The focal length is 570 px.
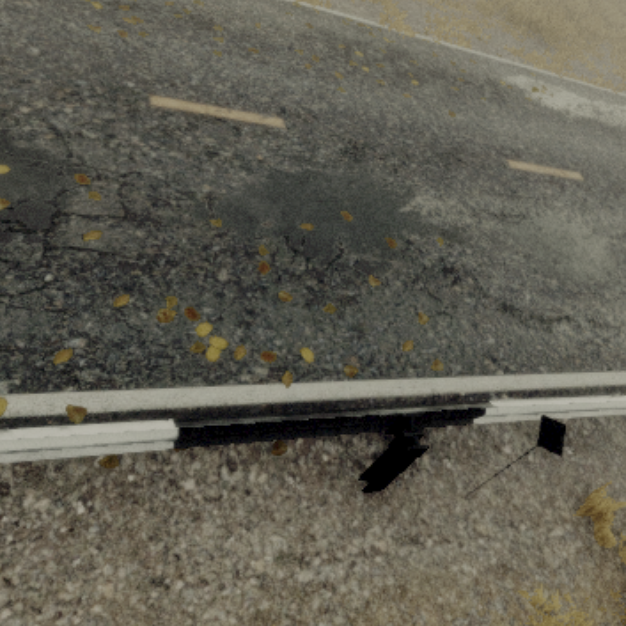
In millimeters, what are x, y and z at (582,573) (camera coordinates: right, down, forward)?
(2437, 2344, 4900)

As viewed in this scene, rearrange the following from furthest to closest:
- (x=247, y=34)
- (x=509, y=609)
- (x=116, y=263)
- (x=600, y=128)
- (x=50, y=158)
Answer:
(x=600, y=128) → (x=247, y=34) → (x=50, y=158) → (x=116, y=263) → (x=509, y=609)

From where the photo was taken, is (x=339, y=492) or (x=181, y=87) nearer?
(x=339, y=492)

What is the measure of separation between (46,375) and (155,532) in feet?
4.59

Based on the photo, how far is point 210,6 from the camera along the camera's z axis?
829 centimetres

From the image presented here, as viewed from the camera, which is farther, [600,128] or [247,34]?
[600,128]

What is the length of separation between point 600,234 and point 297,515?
20.4 ft

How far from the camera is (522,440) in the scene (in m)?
5.56

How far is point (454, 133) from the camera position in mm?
8319

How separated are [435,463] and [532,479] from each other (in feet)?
3.52

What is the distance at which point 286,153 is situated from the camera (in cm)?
670

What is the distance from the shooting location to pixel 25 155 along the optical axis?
545cm

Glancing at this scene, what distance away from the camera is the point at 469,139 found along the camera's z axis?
329 inches

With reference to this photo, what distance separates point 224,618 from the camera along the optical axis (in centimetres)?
391

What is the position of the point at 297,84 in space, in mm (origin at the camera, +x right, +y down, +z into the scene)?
(-179, -3087, 7699)

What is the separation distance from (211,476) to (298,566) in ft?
3.08

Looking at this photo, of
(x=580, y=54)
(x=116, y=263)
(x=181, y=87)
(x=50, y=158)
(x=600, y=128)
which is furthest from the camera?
(x=580, y=54)

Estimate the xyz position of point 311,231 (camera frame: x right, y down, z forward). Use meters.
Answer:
(0.01, -0.87, 6.08)

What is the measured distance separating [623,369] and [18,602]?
20.7 feet

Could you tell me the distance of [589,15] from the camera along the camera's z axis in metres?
13.9

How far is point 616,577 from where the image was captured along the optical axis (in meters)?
4.98

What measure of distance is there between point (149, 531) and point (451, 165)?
234 inches

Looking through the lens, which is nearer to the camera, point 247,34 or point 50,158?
point 50,158
